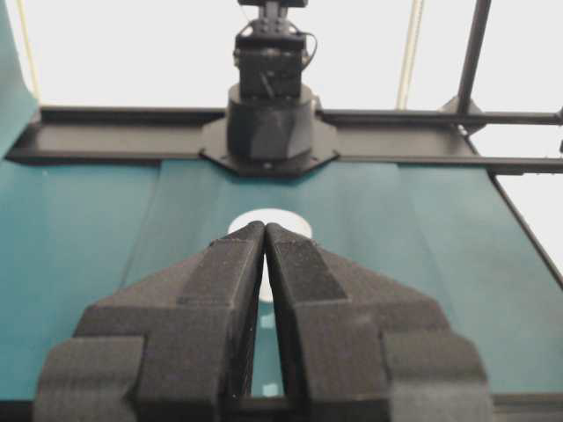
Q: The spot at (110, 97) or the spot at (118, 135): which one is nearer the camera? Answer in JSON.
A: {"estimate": "spot at (118, 135)"}
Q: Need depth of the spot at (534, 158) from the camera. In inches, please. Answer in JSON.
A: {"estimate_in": 28.2}
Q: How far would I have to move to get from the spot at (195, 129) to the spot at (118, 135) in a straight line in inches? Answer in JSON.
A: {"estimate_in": 4.2}
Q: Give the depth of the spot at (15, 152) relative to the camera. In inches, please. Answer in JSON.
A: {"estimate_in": 28.3}
